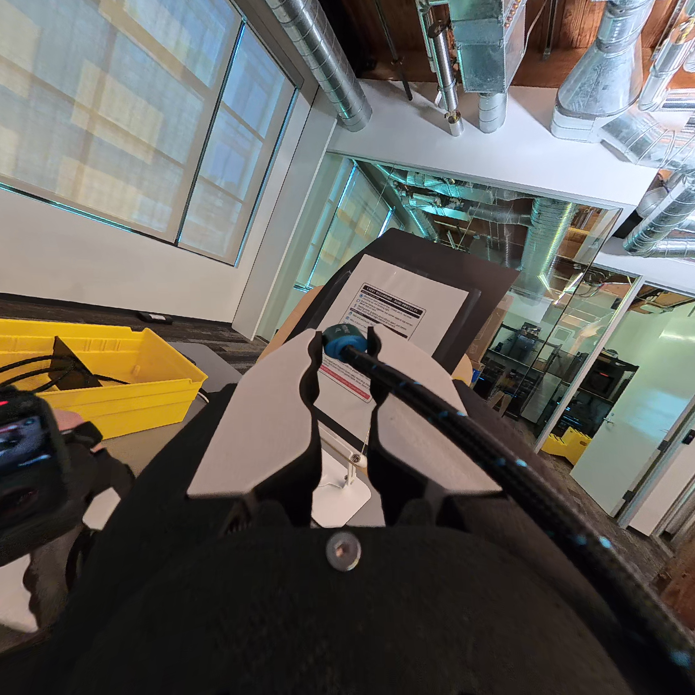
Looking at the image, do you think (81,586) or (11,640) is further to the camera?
(11,640)

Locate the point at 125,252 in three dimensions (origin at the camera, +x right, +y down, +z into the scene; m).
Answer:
(-1.942, -0.826, 2.546)

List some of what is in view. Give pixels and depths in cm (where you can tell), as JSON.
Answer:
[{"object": "HDMI cable", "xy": [489, 447]}, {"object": "printed sheet", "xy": [409, 297], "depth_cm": 49.1}, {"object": "yellow bin", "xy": [143, 387], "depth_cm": 43.7}]

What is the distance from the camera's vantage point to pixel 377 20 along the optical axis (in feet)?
9.051

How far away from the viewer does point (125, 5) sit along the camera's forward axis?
1.970 metres

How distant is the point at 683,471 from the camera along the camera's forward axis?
2.848 metres

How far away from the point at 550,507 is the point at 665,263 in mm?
4361

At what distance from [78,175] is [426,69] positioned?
319.6 cm

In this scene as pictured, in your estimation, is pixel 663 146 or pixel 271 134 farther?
pixel 271 134

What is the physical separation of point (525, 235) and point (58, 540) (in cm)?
572.0

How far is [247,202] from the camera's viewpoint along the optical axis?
10.875 feet

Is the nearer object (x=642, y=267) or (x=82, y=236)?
(x=82, y=236)

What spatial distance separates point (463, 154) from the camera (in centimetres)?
264.5

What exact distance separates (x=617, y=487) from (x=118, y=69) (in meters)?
5.960

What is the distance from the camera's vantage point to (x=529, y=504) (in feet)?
0.198

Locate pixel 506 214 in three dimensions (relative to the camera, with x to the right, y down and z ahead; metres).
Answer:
(2.137, -1.791, 3.926)

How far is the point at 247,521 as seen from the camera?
64 mm

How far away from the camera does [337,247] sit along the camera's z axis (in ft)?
16.280
